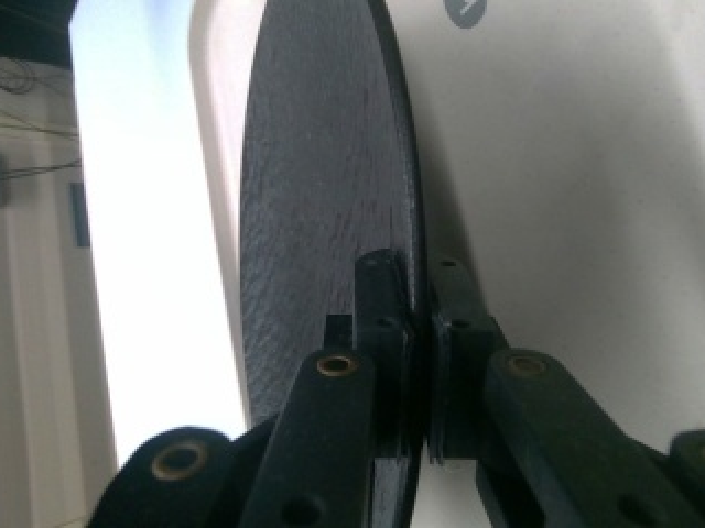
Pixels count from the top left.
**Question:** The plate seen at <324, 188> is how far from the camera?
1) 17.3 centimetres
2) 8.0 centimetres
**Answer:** 1) 17.3 centimetres

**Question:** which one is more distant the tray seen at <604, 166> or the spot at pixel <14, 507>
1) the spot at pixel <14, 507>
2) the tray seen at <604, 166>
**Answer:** 1) the spot at pixel <14, 507>

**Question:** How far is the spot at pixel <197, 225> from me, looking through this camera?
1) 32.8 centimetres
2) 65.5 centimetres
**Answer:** 1) 32.8 centimetres

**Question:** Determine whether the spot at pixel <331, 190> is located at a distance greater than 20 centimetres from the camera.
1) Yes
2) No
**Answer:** 2) No

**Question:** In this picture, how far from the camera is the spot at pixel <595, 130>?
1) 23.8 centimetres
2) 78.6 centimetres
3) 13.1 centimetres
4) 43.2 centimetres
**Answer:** 3) 13.1 centimetres

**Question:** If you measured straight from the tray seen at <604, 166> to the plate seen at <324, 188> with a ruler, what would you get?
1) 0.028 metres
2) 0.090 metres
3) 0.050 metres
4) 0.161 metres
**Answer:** 2) 0.090 metres

